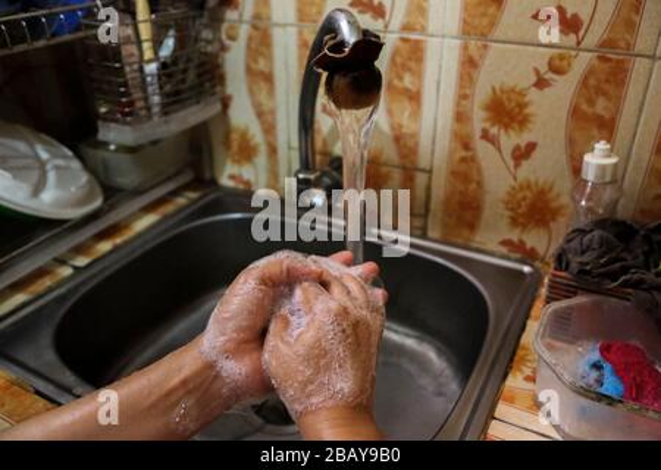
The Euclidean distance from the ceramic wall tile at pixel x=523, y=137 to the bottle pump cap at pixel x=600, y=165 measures 10.5 cm.
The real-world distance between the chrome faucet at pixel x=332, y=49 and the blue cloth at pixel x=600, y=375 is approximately 38.2 cm.
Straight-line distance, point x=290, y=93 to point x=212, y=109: 10.2 cm.
